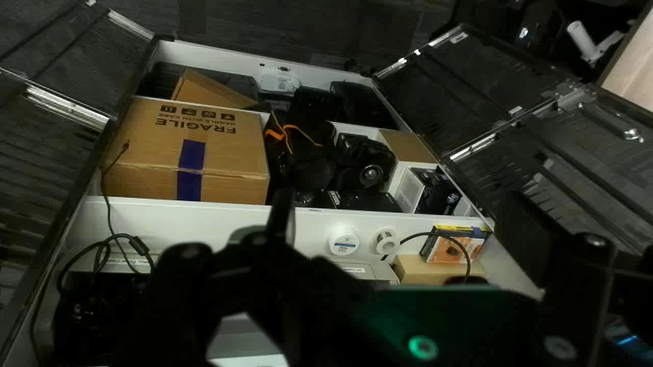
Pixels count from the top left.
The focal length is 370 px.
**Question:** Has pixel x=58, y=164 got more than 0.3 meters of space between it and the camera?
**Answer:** yes

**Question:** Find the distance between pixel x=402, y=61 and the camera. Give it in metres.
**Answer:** about 1.557 meters

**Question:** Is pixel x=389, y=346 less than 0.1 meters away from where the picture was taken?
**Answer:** yes

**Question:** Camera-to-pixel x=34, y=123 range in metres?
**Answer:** about 0.685 meters

